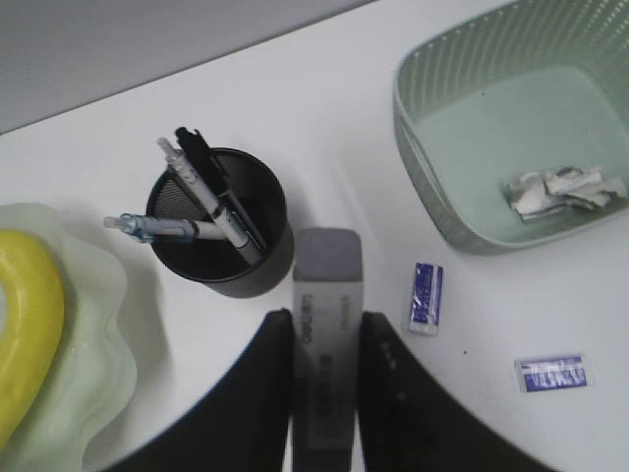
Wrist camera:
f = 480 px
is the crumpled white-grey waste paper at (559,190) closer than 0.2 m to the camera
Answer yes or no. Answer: no
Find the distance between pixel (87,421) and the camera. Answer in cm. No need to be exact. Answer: 33 cm
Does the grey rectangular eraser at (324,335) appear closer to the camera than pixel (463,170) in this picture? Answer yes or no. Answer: yes
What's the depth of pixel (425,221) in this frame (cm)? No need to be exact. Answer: 38 cm
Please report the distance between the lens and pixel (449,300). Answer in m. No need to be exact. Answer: 0.37 m
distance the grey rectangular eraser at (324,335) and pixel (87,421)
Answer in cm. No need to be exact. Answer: 29 cm
